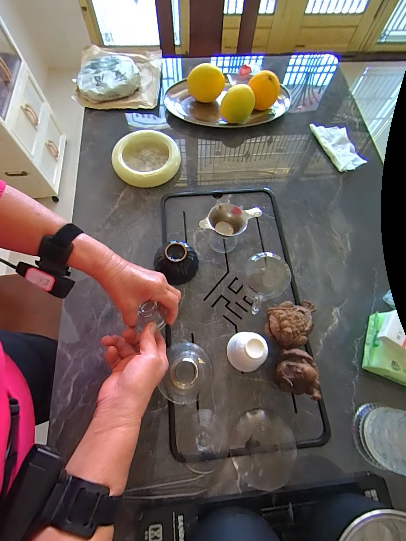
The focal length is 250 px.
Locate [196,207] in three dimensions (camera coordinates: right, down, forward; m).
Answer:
(-0.015, -0.144, 0.575)

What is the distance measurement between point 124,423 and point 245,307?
283 millimetres

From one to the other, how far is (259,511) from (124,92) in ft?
3.072

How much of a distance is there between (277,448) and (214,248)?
0.368 metres

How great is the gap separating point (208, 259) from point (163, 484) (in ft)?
1.244

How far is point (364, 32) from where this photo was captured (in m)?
1.933

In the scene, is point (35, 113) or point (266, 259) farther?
point (35, 113)

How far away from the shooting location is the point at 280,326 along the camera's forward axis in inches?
16.66

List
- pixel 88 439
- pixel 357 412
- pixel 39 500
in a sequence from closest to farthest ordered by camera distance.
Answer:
pixel 39 500 < pixel 88 439 < pixel 357 412

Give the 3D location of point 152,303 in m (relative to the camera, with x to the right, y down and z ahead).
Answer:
(-0.082, 0.055, 0.410)

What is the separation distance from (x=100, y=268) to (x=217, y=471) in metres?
0.354

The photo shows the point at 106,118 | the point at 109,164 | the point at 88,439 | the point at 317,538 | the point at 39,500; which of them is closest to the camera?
the point at 39,500

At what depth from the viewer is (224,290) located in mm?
499

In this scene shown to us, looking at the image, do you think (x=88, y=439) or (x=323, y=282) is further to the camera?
(x=323, y=282)

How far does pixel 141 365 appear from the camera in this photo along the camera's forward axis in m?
0.326

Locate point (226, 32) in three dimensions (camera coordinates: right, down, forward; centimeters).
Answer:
(16.9, -169.2, 178.5)

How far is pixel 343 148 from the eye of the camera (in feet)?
2.121

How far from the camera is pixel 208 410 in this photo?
417 mm

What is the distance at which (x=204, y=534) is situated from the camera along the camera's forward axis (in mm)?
344

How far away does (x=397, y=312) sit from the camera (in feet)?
1.374

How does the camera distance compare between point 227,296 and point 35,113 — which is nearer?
point 227,296

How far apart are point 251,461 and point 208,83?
0.811m

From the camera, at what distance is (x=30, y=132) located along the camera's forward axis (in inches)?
47.77
